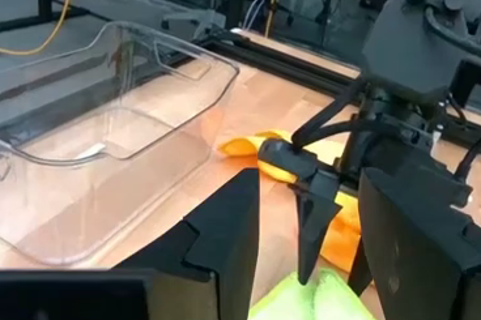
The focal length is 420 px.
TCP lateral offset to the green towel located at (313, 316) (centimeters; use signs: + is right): 2.2
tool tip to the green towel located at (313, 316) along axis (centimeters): 16.4
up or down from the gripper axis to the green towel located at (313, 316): down
